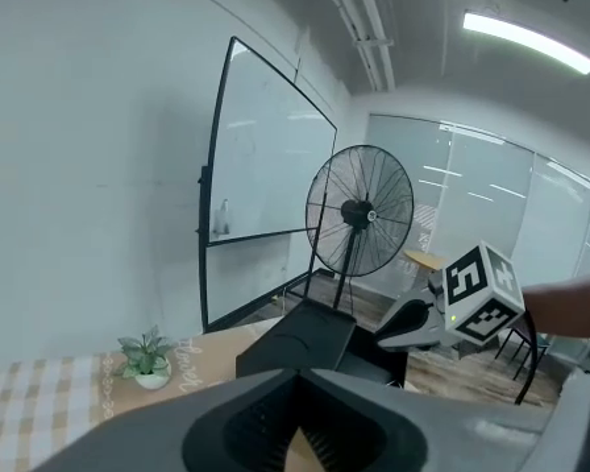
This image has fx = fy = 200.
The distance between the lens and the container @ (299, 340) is 313mm.
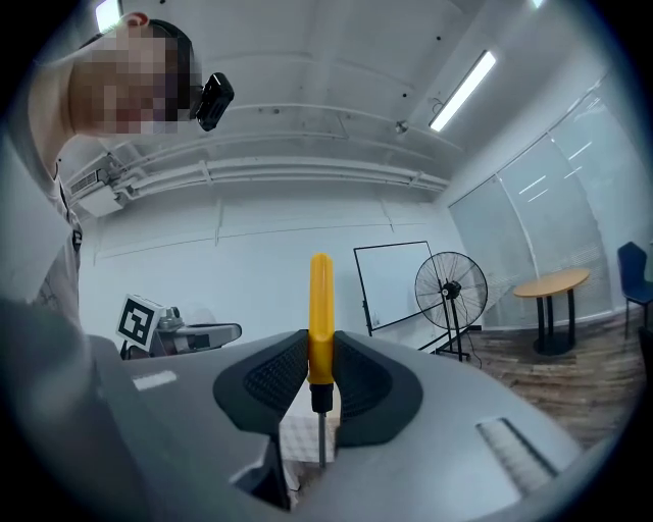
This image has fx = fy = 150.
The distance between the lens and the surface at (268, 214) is 1816mm.
